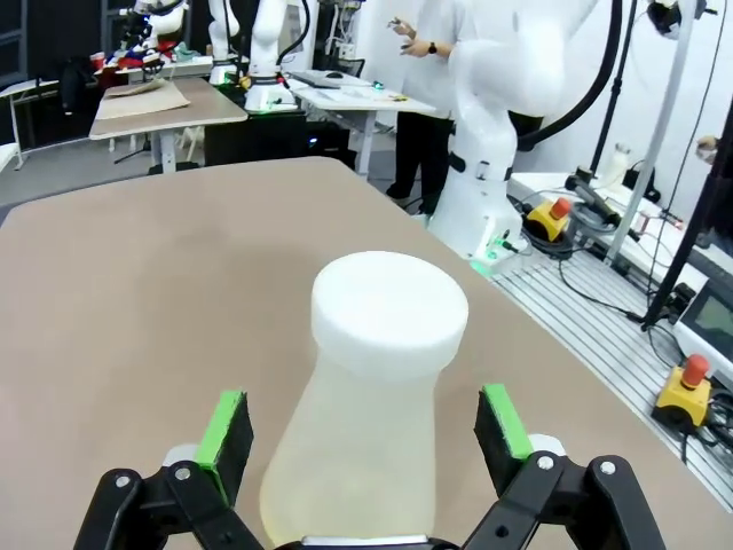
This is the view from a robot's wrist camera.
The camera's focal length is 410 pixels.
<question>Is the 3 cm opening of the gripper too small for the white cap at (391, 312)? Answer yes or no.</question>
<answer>Yes</answer>
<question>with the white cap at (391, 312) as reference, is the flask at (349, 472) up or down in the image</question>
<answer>Down</answer>
